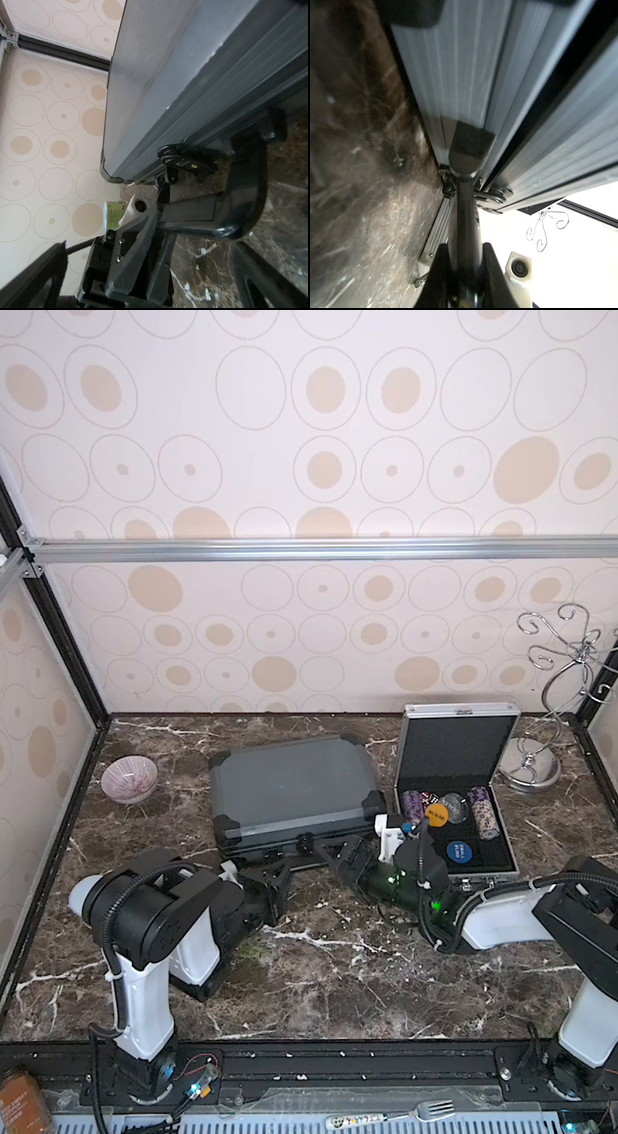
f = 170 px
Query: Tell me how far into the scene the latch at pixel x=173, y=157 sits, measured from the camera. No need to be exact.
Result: Approx. 134 millimeters
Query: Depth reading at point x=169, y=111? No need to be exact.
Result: Approx. 90 millimeters
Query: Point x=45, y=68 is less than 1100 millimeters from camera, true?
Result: Yep
